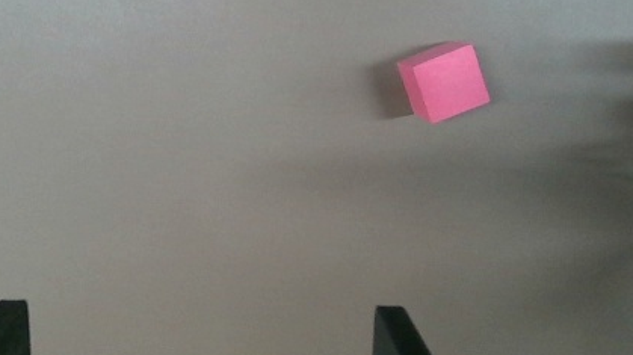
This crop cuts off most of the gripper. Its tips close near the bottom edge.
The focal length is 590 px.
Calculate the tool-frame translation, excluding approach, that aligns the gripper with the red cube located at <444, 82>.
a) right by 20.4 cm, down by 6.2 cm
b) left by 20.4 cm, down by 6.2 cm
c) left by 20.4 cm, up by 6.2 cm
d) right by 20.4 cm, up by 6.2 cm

d

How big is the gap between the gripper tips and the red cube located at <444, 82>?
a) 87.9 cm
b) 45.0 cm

b

